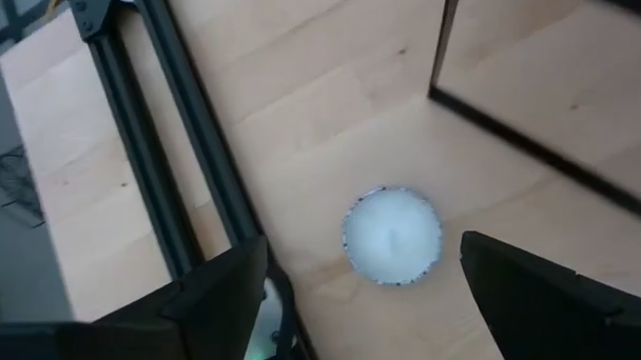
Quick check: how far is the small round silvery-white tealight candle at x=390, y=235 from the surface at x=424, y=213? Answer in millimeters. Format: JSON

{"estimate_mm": 24}

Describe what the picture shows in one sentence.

A tilted view looks down on a white tealight on a light wooden surface, with dark gripper fingers at the bottom and black bars to the left.

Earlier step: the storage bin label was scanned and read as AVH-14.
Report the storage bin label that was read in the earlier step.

AVH-14

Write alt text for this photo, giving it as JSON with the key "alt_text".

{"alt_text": "A tealight candle on a pale wooden surface, seen between dark gripper fingers, with black bars nearby"}

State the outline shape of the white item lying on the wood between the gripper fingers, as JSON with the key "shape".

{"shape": "round"}

